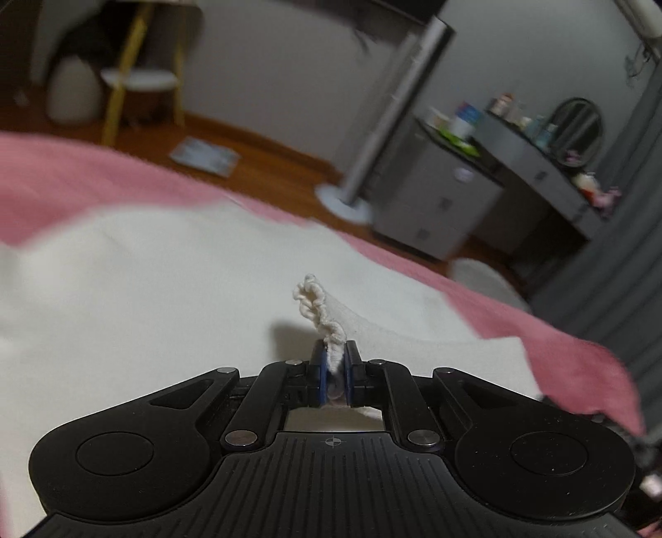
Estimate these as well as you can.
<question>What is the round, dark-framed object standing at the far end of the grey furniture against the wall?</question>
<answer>It appears to be a mirror.</answer>
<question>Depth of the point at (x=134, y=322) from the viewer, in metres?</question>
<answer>0.19m.</answer>
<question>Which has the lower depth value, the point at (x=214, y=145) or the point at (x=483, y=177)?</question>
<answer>The point at (x=483, y=177).</answer>
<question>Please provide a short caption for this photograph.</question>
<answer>Gripper holding pale fabric in a bedroom</answer>
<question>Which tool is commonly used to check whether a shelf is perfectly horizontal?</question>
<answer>A spirit level</answer>
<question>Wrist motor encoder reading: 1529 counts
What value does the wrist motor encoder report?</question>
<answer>The wrist motor encoder reports 1529 counts.</answer>
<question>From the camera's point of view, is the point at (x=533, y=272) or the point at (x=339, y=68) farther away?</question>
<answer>The point at (x=533, y=272).</answer>
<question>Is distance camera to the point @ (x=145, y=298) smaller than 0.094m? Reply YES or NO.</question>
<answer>NO.</answer>
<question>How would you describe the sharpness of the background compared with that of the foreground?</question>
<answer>The background is noticeably blurrier than the foreground.</answer>
